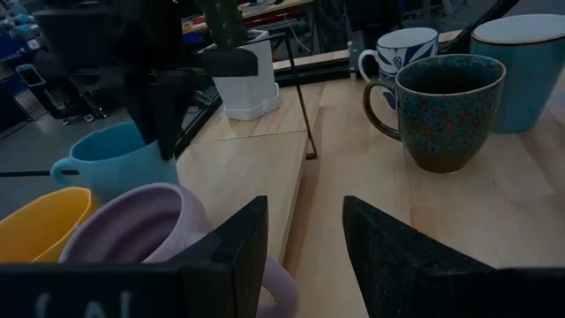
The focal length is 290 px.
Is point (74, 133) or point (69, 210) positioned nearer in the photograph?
point (69, 210)

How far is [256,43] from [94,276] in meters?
0.517

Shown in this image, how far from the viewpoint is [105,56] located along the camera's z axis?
0.699 feet

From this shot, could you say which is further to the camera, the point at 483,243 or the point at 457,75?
the point at 457,75

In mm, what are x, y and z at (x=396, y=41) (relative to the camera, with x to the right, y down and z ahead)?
(163, -174, 413)

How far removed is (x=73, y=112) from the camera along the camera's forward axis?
362.7 centimetres

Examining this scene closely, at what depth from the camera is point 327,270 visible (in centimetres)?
27.5

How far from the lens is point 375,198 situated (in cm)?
33.3

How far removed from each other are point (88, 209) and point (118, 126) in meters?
0.107

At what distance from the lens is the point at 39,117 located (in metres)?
3.970

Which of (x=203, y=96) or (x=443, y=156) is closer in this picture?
(x=443, y=156)

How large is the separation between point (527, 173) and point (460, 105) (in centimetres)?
12.8

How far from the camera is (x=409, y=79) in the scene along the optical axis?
0.331 metres

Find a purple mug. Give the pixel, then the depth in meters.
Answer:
[146, 230], 0.196 meters

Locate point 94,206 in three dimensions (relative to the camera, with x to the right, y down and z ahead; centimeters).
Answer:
(-14.5, 3.4, 21.6)

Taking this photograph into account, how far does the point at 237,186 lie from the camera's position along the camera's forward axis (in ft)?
1.117

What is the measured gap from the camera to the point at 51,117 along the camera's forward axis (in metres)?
3.955
